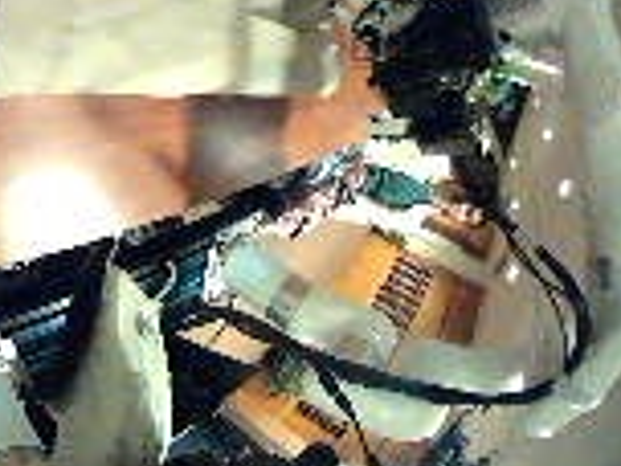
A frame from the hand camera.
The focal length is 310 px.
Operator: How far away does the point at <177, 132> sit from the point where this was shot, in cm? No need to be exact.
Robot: about 25 cm
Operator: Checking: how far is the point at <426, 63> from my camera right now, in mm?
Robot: about 287 mm
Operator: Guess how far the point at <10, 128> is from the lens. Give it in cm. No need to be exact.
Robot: about 12 cm
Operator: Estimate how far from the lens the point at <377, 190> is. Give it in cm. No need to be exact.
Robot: about 138 cm
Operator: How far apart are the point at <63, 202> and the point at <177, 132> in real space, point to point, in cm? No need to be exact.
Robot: about 12 cm
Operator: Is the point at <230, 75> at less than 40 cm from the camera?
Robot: yes
